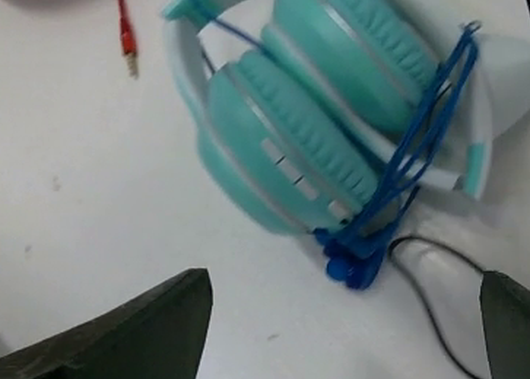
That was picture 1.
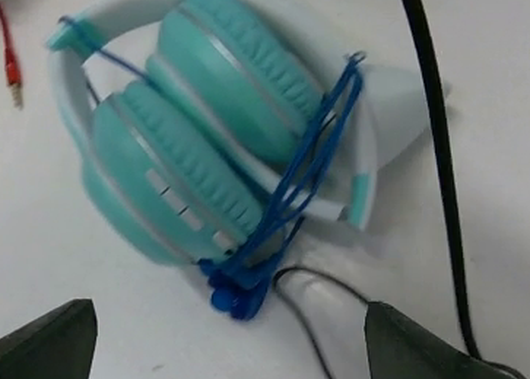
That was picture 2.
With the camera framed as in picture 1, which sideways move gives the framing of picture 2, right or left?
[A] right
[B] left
A
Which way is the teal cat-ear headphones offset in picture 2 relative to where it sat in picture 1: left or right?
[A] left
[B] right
A
